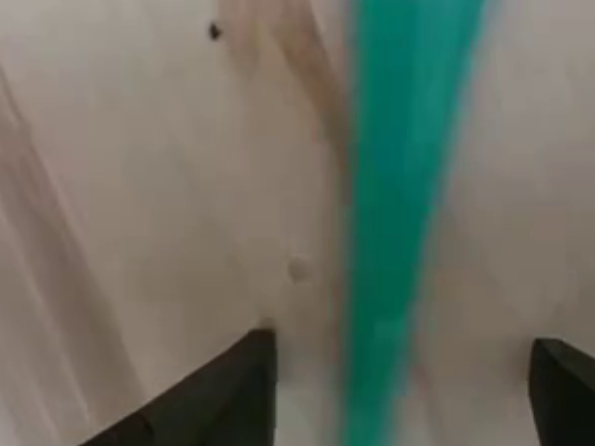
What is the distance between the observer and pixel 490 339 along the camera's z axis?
9.8 cm

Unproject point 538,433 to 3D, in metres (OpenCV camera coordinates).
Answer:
(0.038, 0.033, 0.097)

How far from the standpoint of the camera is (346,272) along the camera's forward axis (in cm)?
9.6

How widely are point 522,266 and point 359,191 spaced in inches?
1.09

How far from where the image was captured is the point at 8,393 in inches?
4.06

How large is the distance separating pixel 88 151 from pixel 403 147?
4.5 centimetres

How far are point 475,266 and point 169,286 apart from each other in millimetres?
46

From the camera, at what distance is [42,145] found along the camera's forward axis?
0.09 metres

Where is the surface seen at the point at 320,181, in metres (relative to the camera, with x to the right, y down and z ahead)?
(0.003, -0.006, 0.093)

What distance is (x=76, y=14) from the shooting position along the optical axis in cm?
8.9

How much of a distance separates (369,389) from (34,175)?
0.195 feet

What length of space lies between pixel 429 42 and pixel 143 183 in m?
0.04

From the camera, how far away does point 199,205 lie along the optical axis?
95 millimetres

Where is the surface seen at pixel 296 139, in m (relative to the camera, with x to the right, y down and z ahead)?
(0.000, -0.012, 0.092)

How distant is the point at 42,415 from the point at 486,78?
0.280 ft

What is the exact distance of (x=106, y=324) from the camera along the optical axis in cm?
10.0

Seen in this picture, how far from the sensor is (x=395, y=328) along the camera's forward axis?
98 millimetres

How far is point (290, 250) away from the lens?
0.10 metres
